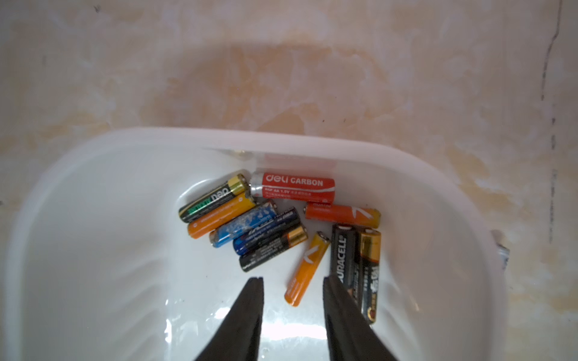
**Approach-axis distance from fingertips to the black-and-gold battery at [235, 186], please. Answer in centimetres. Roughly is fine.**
4

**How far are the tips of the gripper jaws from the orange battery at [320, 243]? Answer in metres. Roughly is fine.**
0.03

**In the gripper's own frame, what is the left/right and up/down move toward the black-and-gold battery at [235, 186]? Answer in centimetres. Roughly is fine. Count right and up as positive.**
-3, 3

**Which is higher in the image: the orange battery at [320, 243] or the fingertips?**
the orange battery at [320, 243]

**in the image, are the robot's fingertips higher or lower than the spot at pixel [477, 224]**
lower

